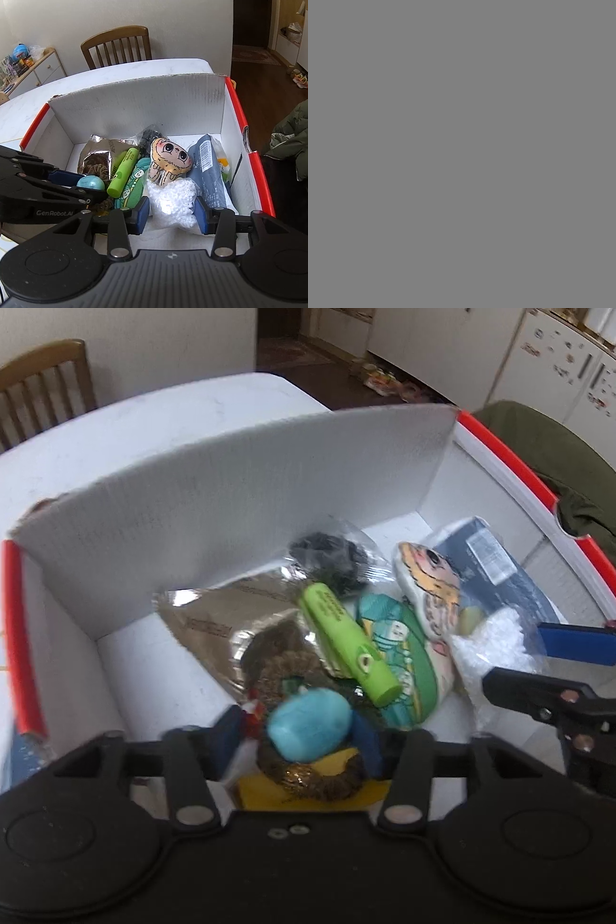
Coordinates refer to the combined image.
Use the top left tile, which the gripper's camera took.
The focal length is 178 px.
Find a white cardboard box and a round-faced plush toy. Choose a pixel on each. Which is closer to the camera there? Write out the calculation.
White cardboard box: pixel (150, 99), depth: about 23.6 cm
Round-faced plush toy: pixel (171, 161), depth: about 19.4 cm
Depths: 19.4 < 23.6
Closer: round-faced plush toy
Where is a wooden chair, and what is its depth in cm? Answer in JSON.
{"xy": [119, 45], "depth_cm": 94.1}
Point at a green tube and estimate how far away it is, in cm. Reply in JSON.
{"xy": [124, 170], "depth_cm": 21.0}
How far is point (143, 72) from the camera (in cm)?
44.4
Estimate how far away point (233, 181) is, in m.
0.19
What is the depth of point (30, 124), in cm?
39.5
